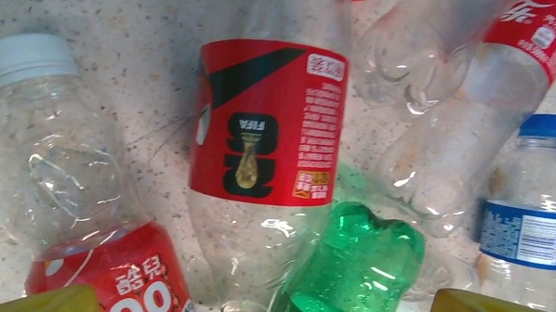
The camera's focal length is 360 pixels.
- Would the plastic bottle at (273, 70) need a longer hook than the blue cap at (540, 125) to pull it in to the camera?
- No.
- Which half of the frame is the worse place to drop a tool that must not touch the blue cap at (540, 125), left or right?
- Right.
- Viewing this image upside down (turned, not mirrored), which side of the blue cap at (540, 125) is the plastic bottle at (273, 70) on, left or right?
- Right.
